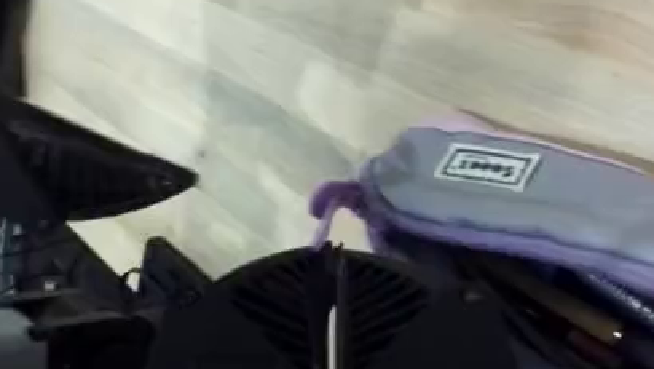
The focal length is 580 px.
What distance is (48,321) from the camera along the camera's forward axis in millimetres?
333

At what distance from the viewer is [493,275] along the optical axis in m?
0.26

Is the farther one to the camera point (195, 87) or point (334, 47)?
point (195, 87)

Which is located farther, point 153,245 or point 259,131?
point 153,245

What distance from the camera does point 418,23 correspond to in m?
0.32

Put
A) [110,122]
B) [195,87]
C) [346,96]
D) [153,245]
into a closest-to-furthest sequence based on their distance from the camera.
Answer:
[346,96]
[195,87]
[153,245]
[110,122]

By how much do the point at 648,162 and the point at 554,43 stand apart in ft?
0.22

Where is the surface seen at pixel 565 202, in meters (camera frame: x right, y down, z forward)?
(0.087, 0.006, 0.212)

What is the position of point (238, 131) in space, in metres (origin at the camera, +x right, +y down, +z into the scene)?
(-0.064, -0.038, 0.420)

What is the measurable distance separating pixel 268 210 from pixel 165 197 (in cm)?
14.3

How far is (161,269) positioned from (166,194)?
22.7 cm

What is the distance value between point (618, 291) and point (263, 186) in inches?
9.59

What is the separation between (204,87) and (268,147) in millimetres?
79

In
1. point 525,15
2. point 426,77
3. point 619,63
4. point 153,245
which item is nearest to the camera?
point 619,63

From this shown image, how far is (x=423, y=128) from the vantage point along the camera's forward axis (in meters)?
0.28

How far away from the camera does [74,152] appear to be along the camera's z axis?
0.830 feet

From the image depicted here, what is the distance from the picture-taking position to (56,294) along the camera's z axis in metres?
0.38

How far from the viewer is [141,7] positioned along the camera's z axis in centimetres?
48.3

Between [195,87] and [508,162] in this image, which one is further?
[195,87]

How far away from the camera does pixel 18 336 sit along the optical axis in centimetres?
31.1

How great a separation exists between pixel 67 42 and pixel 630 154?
1.671 ft

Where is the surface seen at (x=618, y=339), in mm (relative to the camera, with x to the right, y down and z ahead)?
(116, 62, 229)

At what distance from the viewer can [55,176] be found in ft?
0.83
